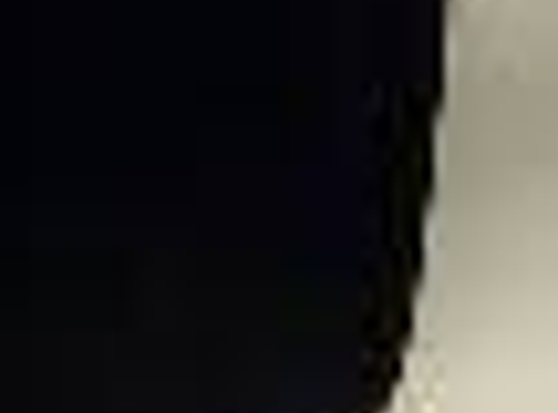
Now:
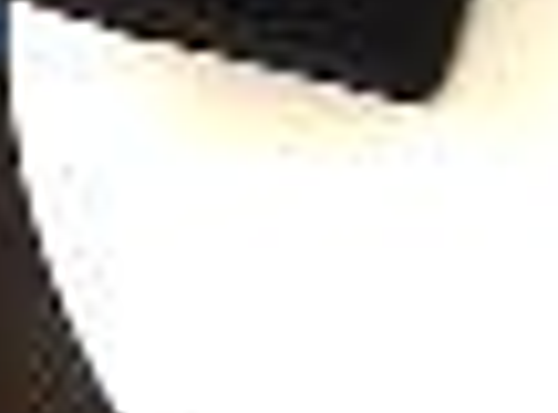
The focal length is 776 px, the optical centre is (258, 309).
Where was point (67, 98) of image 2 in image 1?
out of view
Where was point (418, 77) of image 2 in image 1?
out of view
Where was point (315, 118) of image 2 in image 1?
out of view
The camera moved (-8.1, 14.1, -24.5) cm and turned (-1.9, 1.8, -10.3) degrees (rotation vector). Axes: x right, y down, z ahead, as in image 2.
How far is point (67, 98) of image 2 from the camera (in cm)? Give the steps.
Same point in image 1: out of view, so can't triangulate
Depth ≈ 59.3 cm
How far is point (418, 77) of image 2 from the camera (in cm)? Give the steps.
Same point in image 1: out of view, so can't triangulate
Depth ≈ 39.9 cm
